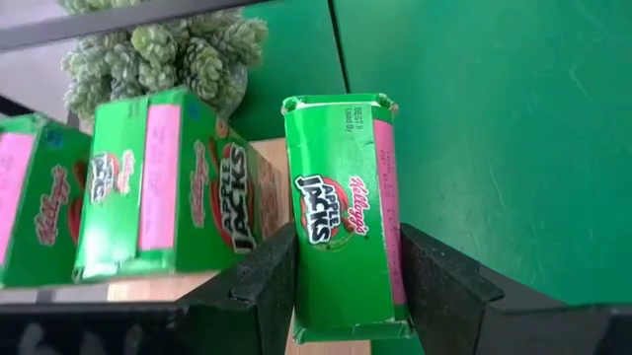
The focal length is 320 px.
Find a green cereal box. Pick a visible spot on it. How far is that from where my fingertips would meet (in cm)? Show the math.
Where the fingertips would meet: at (348, 236), depth ≈ 11.0 cm
Green cereal box: at (345, 211), depth ≈ 8.9 cm
Forward = object depth - fingertip depth = 8.9 - 11.0 = -2.1 cm
Right of the fingertips ≈ -0.3 cm
Down from the fingertips ≈ -1.1 cm
Total distance = √(forward² + right² + down²) = √((-2.1)² + (-0.3)² + (-1.1)²) = 2.4 cm
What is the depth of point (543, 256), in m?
0.23
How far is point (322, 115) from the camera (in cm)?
9.4
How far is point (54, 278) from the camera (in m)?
0.14
